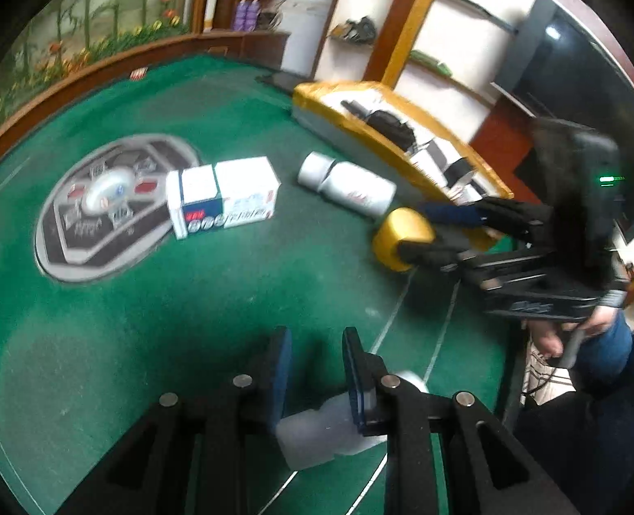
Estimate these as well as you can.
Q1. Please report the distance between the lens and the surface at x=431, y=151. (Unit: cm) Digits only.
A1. 27.6

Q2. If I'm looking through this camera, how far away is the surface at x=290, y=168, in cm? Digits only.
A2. 23.5

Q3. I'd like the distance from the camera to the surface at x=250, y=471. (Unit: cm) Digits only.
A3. 9.6

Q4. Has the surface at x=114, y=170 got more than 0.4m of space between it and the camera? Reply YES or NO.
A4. NO

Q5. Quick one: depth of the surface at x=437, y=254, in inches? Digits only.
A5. 5.7

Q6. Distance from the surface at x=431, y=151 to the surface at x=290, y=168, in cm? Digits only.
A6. 18.3

